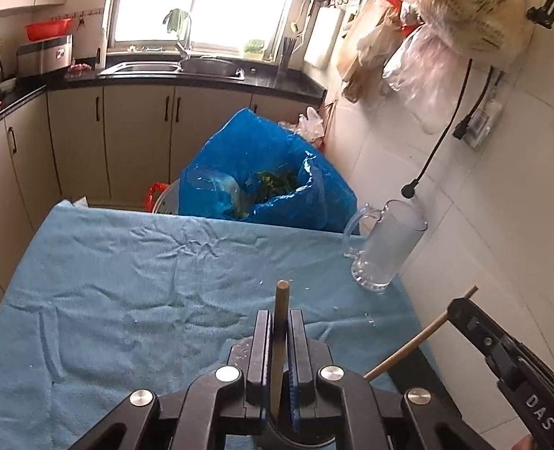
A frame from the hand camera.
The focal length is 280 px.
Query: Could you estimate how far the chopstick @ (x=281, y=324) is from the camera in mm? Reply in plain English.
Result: 115 millimeters.
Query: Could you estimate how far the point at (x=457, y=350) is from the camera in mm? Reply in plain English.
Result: 450 millimeters.
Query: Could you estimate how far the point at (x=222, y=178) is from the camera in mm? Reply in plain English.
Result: 703 millimeters.
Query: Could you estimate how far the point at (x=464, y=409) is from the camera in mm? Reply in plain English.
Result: 384 millimeters.
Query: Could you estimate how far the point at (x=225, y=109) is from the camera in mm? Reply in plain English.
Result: 1250 millimeters.
